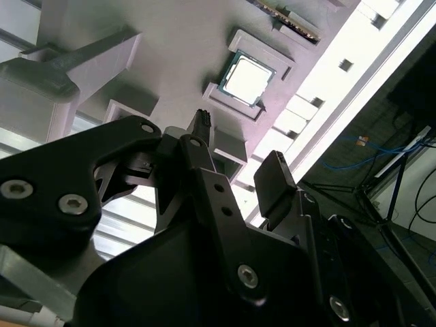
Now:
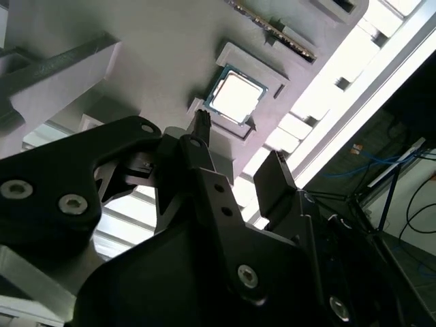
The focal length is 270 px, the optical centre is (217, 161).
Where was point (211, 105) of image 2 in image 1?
[224, 88]
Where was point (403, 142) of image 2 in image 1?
[409, 132]
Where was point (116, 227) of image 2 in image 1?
[136, 212]
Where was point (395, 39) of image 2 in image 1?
[392, 21]
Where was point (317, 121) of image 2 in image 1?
[323, 102]
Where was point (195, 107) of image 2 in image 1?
[209, 92]
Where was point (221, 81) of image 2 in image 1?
[233, 66]
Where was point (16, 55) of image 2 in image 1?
[48, 50]
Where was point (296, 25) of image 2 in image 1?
[300, 11]
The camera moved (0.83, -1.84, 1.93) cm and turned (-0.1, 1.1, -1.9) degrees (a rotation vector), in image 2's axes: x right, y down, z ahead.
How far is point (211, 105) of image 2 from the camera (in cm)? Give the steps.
Match in image 1: (224, 88)
Lens distortion: small
Without the rotation = (224, 88) rotated by (0.1, -1.1, 1.9) degrees = (221, 88)
Shift in y = 88 - 105 = -17 px
Pixels from centre = 88 - 161 = -73 px
Depth = (focal length × move down - pixels from centre × move ahead) / shift = (270 × (-1.84) - (-73) × 1.93) / (-17) = (-496.8 - (-140.89)) / (-17) = -355.91 / (-17) = 20.9 cm
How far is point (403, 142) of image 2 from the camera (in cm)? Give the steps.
Match in image 1: (409, 132)
Lens distortion: small
Without the rotation = (409, 132) rotated by (0.1, -1.1, 1.9) degrees = (402, 138)
Shift in y = 138 - 142 = -4 px, too small to triangulate
Depth ≈ 118.3 cm
